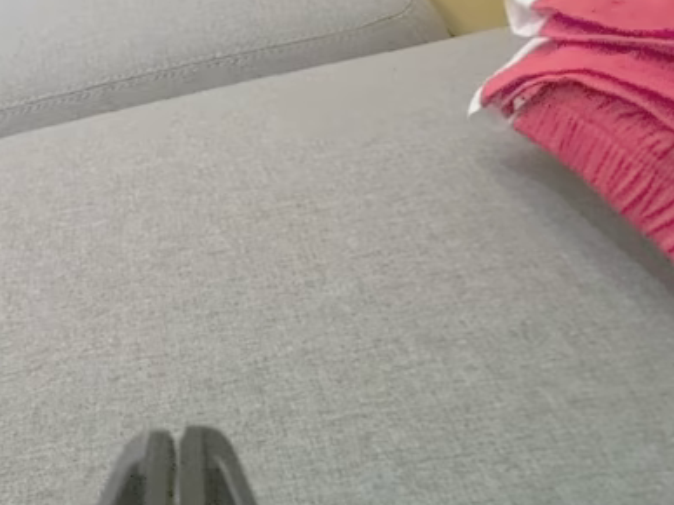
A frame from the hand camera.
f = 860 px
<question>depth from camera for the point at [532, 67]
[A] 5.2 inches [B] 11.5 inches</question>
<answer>B</answer>
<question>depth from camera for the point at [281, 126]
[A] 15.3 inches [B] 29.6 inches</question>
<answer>A</answer>
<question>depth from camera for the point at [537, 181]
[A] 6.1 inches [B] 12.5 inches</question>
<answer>B</answer>
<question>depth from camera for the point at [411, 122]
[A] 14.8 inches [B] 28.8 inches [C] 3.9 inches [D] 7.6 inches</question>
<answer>A</answer>
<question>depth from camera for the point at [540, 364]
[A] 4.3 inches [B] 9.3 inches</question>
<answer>B</answer>
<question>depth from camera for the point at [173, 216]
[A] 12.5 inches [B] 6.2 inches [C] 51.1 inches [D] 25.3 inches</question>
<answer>A</answer>
